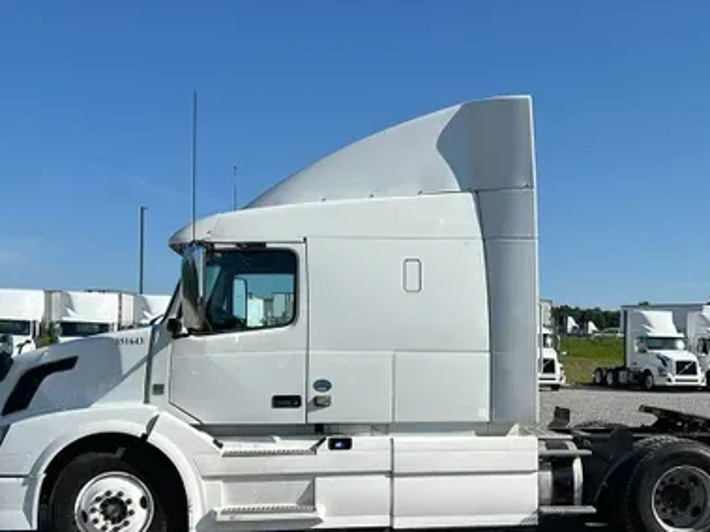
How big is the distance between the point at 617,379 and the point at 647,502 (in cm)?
2473

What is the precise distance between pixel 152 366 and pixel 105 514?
1.16 metres

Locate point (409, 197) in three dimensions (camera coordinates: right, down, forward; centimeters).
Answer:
(44, -54, 681)

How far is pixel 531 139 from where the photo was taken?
22.1 ft

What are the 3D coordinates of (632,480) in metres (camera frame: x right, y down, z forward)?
(2.23, 1.73, 6.52)

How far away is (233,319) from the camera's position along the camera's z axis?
22.1 feet

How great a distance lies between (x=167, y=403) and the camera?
670 cm

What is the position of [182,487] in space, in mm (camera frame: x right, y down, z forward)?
(-1317, 1713, 6531)

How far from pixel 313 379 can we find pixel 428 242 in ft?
4.62

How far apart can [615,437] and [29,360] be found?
16.2 feet

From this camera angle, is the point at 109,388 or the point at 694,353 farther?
the point at 694,353

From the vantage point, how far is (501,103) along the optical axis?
683cm

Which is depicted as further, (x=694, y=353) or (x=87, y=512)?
(x=694, y=353)

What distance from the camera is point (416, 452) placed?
649 cm

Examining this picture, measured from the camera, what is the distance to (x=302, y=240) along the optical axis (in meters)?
6.73

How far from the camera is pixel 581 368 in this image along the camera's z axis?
4053 centimetres

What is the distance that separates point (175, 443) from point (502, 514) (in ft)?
8.52

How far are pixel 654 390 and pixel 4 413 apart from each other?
82.6ft

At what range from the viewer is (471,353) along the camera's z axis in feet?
21.8

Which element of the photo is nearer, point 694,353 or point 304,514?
point 304,514

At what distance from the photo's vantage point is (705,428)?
742 cm
